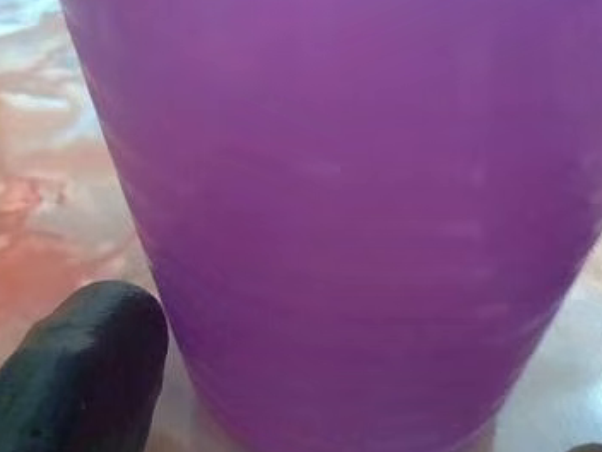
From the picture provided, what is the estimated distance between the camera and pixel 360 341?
77mm

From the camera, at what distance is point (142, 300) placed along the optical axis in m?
0.09

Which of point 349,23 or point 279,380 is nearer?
point 349,23

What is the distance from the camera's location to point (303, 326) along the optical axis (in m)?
0.08

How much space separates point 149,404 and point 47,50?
0.603 ft

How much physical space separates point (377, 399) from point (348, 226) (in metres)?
0.03

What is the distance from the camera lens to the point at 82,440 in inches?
2.71

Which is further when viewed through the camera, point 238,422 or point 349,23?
point 238,422

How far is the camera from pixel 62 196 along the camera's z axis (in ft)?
0.56

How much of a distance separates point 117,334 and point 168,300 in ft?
0.04

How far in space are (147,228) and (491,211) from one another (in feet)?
0.13

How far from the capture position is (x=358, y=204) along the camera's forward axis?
0.06m

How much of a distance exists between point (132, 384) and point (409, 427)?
0.04 m

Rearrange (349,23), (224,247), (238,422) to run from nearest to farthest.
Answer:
(349,23)
(224,247)
(238,422)

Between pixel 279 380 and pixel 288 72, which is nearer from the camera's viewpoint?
pixel 288 72

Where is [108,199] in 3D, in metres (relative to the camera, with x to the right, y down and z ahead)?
(-0.045, -0.006, 0.168)

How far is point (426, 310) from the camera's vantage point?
2.83 inches

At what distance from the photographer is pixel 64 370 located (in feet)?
0.24

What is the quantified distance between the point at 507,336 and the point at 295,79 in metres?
0.04

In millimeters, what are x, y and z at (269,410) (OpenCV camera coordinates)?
(-4, 23, 88)

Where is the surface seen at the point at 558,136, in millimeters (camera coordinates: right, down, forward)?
(22, -8, 60)

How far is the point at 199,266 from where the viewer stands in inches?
3.02

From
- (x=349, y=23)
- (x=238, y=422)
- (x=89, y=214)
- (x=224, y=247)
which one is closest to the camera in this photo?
(x=349, y=23)
